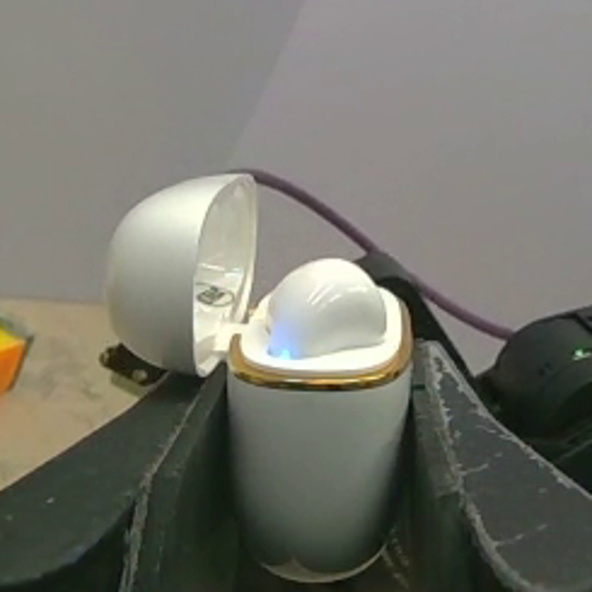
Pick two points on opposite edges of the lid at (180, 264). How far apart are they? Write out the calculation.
True size ≈ 2.4 cm
Edge pixels: (168, 369), (191, 179)
Size in the image = √((191 - 168)² + (369 - 179)²) = 191 px
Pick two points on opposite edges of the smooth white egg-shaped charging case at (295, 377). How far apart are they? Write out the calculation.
True size ≈ 5.0 cm
Edge pixels: (179, 185), (388, 531)
Size in the image = √((388 - 179)² + (531 - 185)²) = 404 px
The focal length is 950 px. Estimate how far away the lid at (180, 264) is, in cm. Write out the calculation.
Distance = focal length · true size / size in the image = 950 · 2.4 / 191 = 11.9 cm
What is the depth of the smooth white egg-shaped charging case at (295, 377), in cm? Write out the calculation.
Distance = focal length · true size / size in the image = 950 · 5.0 / 404 = 11.8 cm
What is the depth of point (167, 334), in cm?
11.1
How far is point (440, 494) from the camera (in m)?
0.09
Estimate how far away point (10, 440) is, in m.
0.66
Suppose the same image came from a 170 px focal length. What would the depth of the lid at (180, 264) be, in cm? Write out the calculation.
Distance = focal length · true size / size in the image = 170 · 2.4 / 191 = 2.1 cm
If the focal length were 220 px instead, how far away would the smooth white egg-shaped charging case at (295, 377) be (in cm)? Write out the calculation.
Distance = focal length · true size / size in the image = 220 · 5.0 / 404 = 2.7 cm
